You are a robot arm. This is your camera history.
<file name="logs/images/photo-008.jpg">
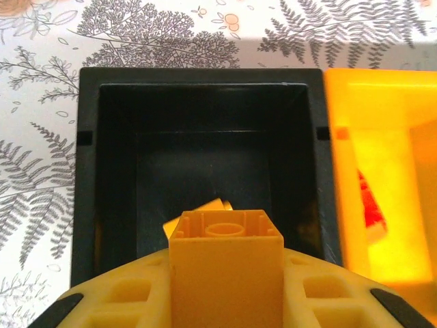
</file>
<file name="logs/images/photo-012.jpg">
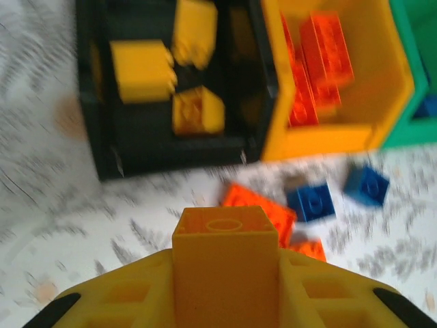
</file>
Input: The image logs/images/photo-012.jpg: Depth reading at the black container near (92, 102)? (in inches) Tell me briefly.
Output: Looks like 6 inches.
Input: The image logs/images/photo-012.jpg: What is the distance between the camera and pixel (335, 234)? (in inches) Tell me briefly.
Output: It's 10 inches away.
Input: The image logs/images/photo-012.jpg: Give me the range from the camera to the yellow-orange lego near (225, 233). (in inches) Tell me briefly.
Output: Estimated at 3 inches.
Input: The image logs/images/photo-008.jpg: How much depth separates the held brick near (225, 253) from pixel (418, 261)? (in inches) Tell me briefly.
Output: About 5 inches further away.
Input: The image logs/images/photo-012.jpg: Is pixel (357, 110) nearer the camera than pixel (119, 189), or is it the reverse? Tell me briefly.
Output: Pixel (119, 189) is closer.
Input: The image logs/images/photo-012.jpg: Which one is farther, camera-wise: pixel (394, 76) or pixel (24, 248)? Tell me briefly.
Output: Farther: pixel (394, 76)
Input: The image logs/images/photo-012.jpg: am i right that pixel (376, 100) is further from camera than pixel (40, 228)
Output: yes
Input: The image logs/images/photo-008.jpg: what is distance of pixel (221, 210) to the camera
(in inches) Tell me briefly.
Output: It's roughly 4 inches from the lens.
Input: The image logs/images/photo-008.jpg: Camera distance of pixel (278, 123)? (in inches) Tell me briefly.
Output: I'd estimate 7 inches.
